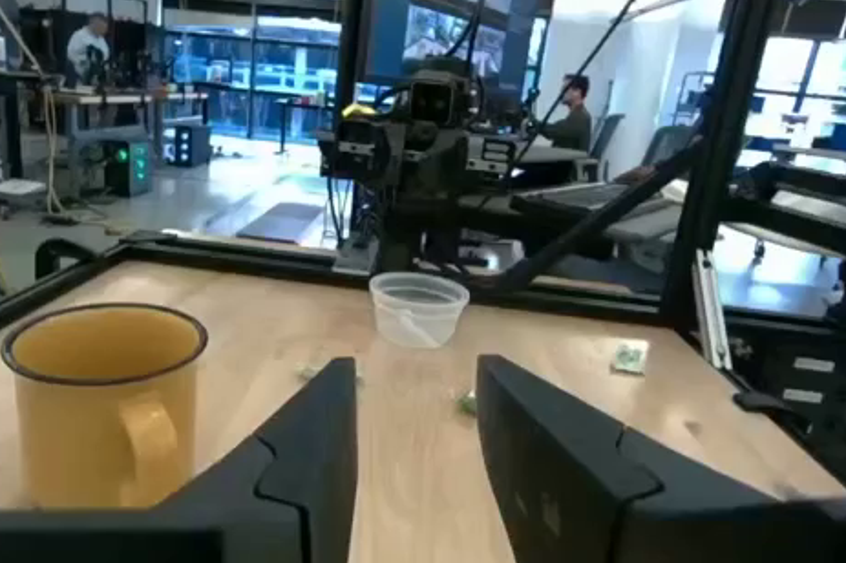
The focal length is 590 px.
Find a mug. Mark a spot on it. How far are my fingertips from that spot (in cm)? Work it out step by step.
Where the fingertips would meet: pixel (412, 374), depth ≈ 11.0 cm
Mug: pixel (99, 357), depth ≈ 39.6 cm
Ahead = object depth - fingertip depth = 39.6 - 11.0 = 28.6 cm
Right of the fingertips ≈ -18.3 cm
Down from the fingertips ≈ 3.9 cm
Straight-line distance = √(ahead² + right² + down²) = √(28.6² + (-18.3)² + 3.9²) = 34.2 cm
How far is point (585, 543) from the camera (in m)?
0.066
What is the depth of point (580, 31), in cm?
502.8
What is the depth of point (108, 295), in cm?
67.4
